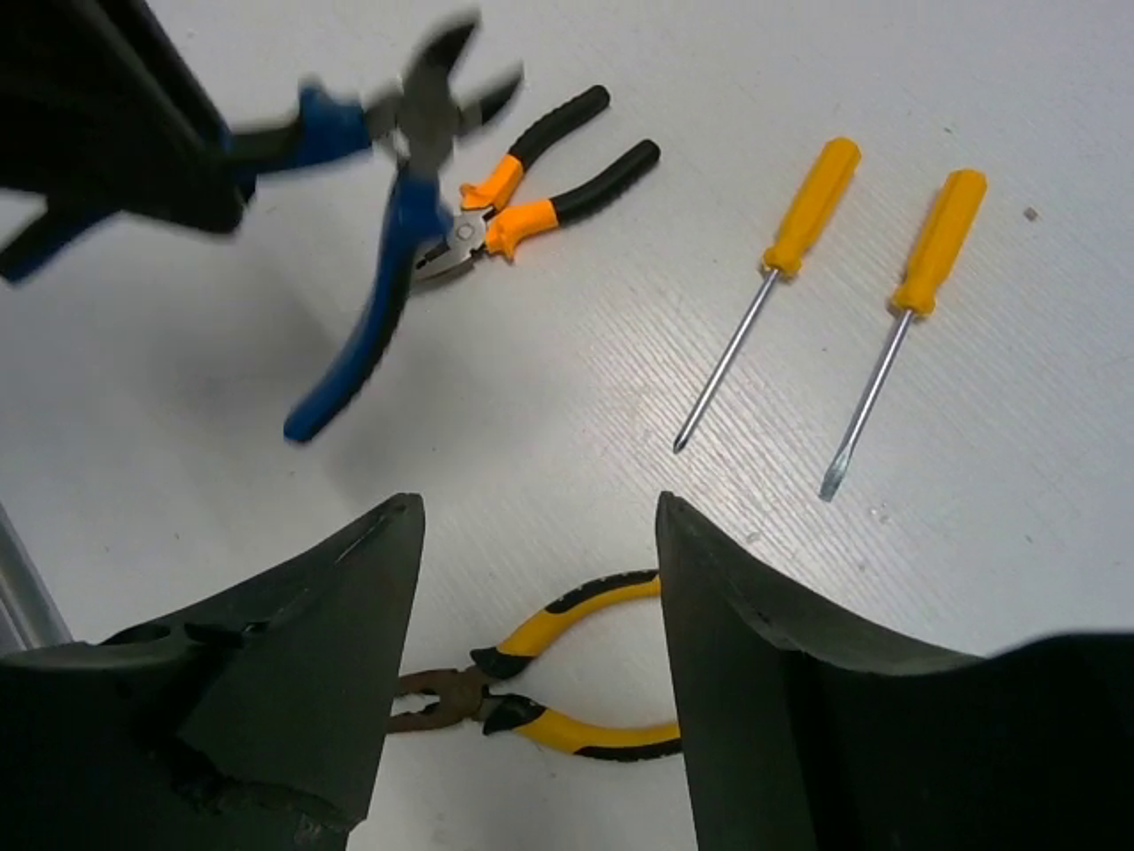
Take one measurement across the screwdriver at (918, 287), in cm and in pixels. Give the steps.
Physical span ≈ 15.9 cm
Edges: (824, 498), (972, 170)
Span in the image = √((972 - 824)² + (498 - 170)²) = 360 px
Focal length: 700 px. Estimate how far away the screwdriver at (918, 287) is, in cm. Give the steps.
Depth = focal length × physical span / span in the image = 700 × 15.9 / 360 = 30.9 cm
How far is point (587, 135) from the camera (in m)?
0.35
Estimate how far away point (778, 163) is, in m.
0.33
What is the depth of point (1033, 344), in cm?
30.1
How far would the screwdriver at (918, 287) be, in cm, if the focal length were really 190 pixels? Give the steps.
Depth = focal length × physical span / span in the image = 190 × 15.9 / 360 = 8.4 cm
